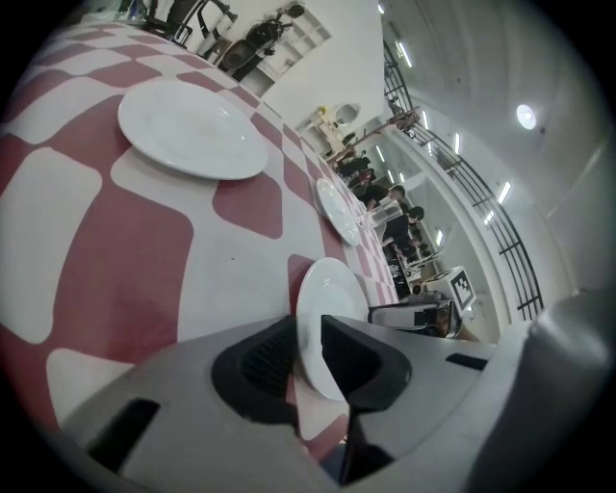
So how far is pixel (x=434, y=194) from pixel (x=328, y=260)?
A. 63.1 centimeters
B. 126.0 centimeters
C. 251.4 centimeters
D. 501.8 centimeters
D. 501.8 centimeters
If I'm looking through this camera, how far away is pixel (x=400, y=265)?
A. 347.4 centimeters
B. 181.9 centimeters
B. 181.9 centimeters
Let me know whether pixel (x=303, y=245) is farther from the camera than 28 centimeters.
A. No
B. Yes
A. No
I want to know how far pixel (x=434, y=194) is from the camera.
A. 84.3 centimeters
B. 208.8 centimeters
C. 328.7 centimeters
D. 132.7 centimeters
C. 328.7 centimeters
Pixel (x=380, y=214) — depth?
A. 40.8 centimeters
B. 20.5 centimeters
A. 40.8 centimeters
